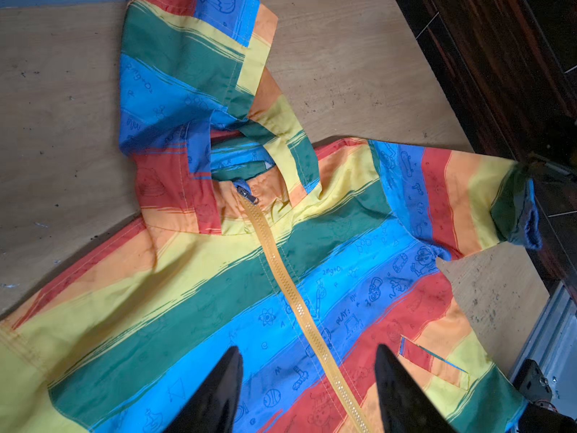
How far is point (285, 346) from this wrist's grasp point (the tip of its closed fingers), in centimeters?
19.9

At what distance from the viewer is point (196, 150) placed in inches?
9.62

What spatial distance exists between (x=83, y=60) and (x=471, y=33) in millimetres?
613

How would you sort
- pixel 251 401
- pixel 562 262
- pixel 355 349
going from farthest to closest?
1. pixel 562 262
2. pixel 355 349
3. pixel 251 401

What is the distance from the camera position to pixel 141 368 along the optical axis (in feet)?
0.727

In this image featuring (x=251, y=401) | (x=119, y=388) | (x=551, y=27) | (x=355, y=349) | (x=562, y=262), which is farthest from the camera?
(x=562, y=262)

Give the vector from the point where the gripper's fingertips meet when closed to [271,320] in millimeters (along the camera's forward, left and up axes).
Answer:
(179, 24, -59)

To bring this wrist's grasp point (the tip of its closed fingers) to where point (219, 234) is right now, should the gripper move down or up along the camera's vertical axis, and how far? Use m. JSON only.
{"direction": "up", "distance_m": 0.033}

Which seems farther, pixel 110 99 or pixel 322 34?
pixel 322 34

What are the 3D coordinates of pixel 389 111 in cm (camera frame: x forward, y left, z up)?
(42.4, -18.1, 17.5)

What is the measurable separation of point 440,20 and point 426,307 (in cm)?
51.9

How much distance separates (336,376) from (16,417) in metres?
0.283

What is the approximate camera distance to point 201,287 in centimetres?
25.2

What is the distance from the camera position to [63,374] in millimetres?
208

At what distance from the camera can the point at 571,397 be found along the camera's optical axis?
0.414 meters

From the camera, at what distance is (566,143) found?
289 millimetres

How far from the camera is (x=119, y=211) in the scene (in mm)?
252

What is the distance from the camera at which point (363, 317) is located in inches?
12.40

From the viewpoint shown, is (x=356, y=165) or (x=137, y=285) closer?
(x=137, y=285)

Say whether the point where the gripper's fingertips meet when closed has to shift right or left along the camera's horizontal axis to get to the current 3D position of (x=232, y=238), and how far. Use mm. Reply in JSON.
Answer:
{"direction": "left", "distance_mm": 66}

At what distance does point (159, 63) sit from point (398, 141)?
366 millimetres

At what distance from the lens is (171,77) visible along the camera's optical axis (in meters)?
0.282

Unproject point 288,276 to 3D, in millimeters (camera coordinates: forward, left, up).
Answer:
(293, -1, -68)

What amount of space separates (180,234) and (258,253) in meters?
0.085

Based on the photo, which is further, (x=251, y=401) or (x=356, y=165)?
(x=356, y=165)

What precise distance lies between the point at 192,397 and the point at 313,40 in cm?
45.9

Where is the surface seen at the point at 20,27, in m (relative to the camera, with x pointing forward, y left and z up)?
(0.256, 0.266, 0.175)
